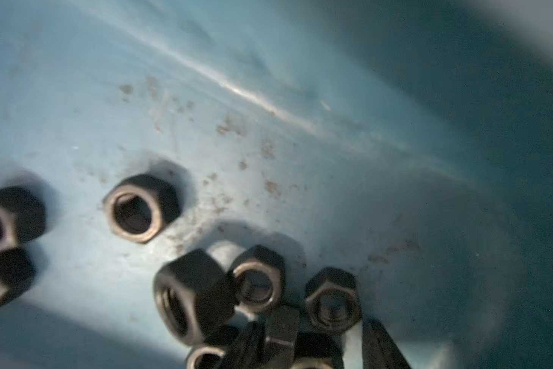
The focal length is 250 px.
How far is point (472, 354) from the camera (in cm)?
9.5
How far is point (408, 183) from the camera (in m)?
0.082
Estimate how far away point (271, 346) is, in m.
0.078
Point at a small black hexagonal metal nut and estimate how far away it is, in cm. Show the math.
Location: (194, 292)
Edges: (165, 264), (219, 327)
Span in pixels = √((219 − 165)² + (327 − 264)²) = 83 px
Physical span ≈ 2.4 cm
Depth = focal length × physical span / span in pixels = 250 × 2.4 / 83 = 7.2 cm
